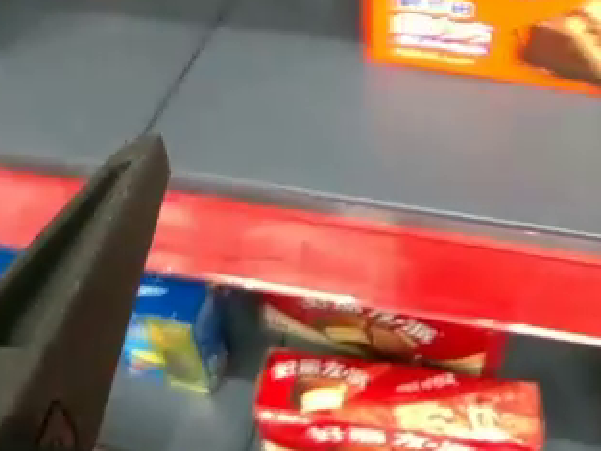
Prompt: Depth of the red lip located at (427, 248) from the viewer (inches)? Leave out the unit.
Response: 10.9

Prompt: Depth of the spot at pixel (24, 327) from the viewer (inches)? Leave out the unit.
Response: 3.4

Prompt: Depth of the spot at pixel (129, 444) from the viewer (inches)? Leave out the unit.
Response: 25.2

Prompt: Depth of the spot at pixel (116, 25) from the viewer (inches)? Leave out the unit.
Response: 15.4

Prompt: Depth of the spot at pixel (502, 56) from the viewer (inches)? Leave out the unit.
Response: 12.9

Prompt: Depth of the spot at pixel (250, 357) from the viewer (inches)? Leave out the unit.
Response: 26.8

